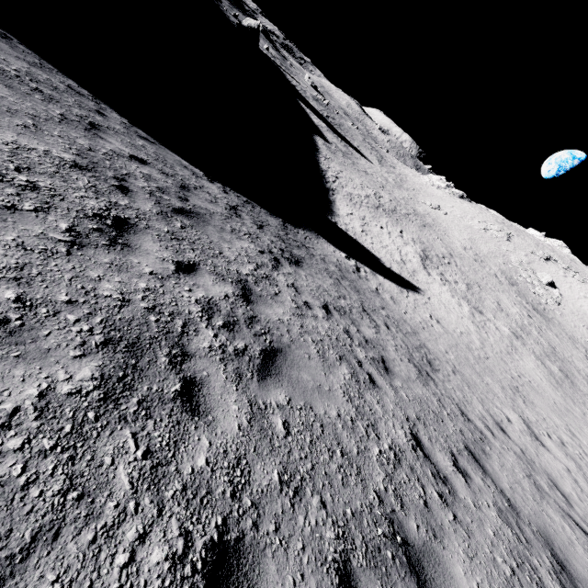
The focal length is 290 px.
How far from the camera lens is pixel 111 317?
9.09ft

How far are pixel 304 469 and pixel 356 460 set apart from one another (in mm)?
960

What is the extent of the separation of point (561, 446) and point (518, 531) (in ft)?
31.0

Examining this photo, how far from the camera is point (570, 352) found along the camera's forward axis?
28234 mm

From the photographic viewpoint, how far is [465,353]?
14.9m

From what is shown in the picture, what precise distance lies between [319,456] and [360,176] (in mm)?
42985

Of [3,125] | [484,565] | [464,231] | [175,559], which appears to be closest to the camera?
[175,559]

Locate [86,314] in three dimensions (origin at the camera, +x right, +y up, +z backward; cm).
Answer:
(-183, -18, -260)

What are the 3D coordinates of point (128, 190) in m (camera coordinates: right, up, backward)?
(-2.94, 1.83, -5.22)

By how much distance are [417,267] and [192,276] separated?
24965 mm

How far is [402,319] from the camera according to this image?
13.8m

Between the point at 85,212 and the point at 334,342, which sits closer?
the point at 85,212

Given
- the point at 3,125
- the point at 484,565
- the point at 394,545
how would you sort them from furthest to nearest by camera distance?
the point at 3,125 > the point at 484,565 > the point at 394,545

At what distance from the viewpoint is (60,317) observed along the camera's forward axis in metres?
2.40

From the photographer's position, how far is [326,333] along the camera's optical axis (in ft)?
20.6

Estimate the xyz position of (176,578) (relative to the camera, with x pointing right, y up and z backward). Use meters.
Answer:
(-0.66, -1.59, -1.65)

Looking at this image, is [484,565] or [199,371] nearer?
[199,371]

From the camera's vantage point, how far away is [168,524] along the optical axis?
1.81 meters

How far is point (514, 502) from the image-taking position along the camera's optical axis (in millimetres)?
5555

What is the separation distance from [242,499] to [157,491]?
2.16ft

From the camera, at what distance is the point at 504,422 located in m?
9.89

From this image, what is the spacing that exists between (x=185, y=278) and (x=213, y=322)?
34.8 inches
